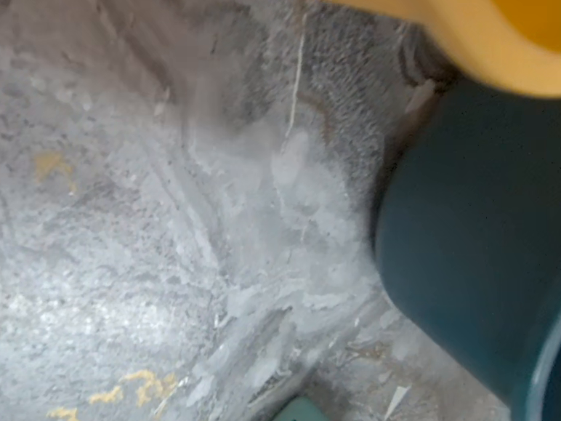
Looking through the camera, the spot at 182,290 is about 0.13m away.
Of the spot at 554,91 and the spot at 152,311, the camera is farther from the spot at 152,311.
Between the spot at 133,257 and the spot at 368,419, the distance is 0.14m.
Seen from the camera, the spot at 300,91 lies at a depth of 0.13m.
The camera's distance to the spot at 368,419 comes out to 0.22m.
